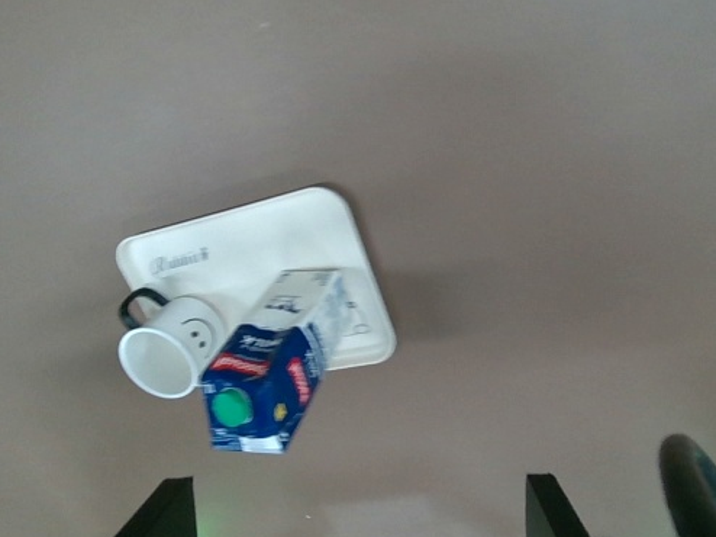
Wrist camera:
For the milk carton, the width is 3.7 inches.
Comparing the milk carton and the cup, the more distant object is the cup.
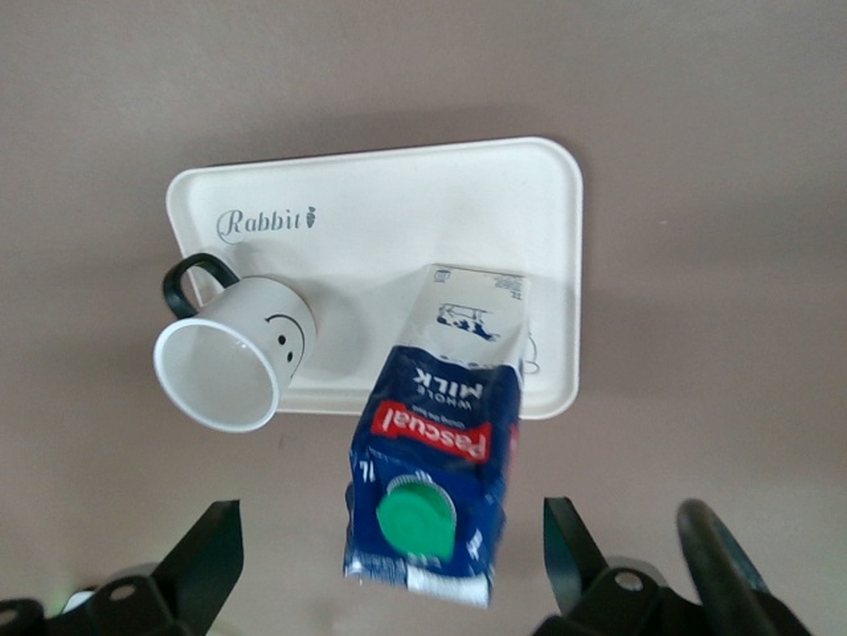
For the cup, the width is 3.5 inches.
